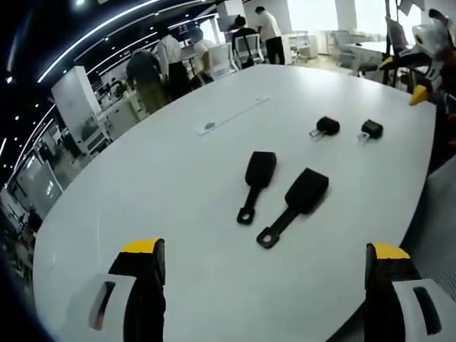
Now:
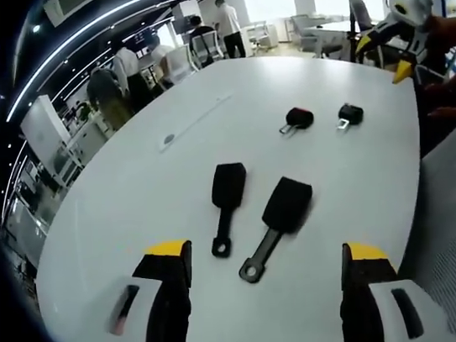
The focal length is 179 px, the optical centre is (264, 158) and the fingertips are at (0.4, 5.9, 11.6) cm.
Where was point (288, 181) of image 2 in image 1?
[310, 171]
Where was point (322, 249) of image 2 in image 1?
[332, 231]
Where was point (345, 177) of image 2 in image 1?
[359, 179]
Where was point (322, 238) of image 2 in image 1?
[332, 222]
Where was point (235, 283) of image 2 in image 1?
[253, 245]
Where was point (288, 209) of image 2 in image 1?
[308, 192]
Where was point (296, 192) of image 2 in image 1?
[316, 181]
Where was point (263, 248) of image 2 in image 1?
[280, 221]
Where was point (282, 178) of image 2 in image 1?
[306, 169]
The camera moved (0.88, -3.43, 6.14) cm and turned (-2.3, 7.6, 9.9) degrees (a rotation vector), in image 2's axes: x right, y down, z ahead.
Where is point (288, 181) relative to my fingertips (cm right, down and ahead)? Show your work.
In image 1: (310, 171)
Lens distortion: small
With the camera's turn undone = (310, 171) rotated by (2.3, -7.6, -9.9) degrees = (286, 158)
Disparity in y = 158 − 181 = -23 px
Pixels from centre = 158 − 158 = 0 px
Depth = (focal length × move down − pixels from centre × move ahead) ÷ disparity = (179 × (-3.43) − 0 × 6.14) ÷ (-23) = (-613.97 − 0) ÷ (-23) = -613.97 ÷ (-23) = 26.7 cm
Right of the camera = (x − centre x) × depth ÷ focal length = (288 − 264) × 26.7 ÷ 179 = 3.6 cm
Down from the camera = (y − centre y) × depth ÷ focal length = (181 − 158) × 26.7 ÷ 179 = 3.4 cm
Offset = (right, down, depth) − fingertips = (3.6, 3.4, 26.7) − (0.4, 5.9, 11.6) = (3.2, -2.5, 15.1) cm
Would the fingertips close on that exact spot? no
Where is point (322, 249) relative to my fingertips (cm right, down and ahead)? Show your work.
In image 1: (332, 231)
Lens distortion: too large to triangulate
Estimated depth ≈ 21.3 cm
Right of the camera ≈ 7.9 cm
Down from the camera ≈ 12.4 cm
Offset = (right, down, depth) − fingertips = (7.9, 12.4, 21.3) − (0.4, 5.9, 11.6) = (7.5, 6.5, 9.7) cm
Would the fingertips close on that exact spot? no
